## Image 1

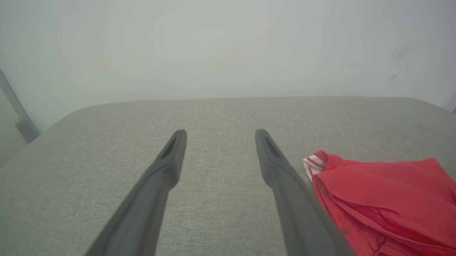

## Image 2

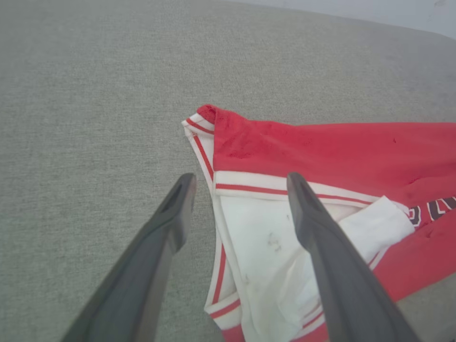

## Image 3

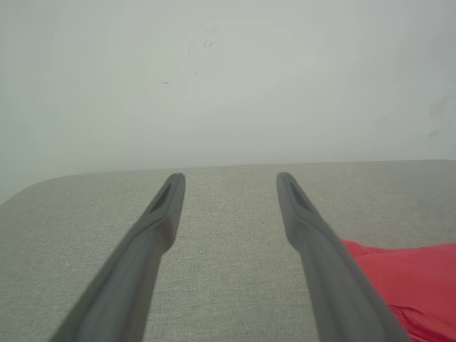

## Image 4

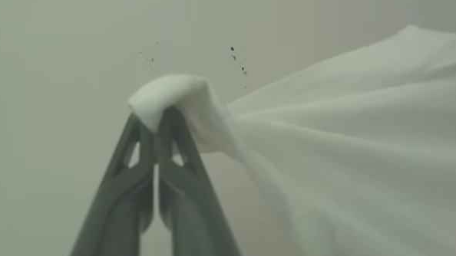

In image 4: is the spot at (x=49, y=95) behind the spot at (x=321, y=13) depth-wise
No.

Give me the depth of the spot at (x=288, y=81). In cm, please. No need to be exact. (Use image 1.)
It's roughly 66 cm from the lens.

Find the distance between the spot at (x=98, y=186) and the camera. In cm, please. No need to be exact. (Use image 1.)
Roughly 23 cm from the viewpoint.

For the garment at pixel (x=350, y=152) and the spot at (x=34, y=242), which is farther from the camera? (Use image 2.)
the garment at pixel (x=350, y=152)

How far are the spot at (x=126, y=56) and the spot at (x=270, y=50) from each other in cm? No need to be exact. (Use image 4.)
Around 16 cm.

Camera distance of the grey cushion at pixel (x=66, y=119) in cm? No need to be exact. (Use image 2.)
Approximately 21 cm.

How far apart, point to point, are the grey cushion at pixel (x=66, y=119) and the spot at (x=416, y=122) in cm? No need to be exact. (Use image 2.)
I'd say 38 cm.

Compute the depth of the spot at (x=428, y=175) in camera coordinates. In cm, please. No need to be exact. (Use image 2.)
22 cm or so.

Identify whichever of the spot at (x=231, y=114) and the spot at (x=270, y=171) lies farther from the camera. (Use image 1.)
The spot at (x=231, y=114) is farther.

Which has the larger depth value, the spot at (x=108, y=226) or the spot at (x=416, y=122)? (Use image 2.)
The spot at (x=416, y=122) is farther.

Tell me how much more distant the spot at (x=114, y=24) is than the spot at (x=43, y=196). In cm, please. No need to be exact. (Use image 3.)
9 cm, approximately.

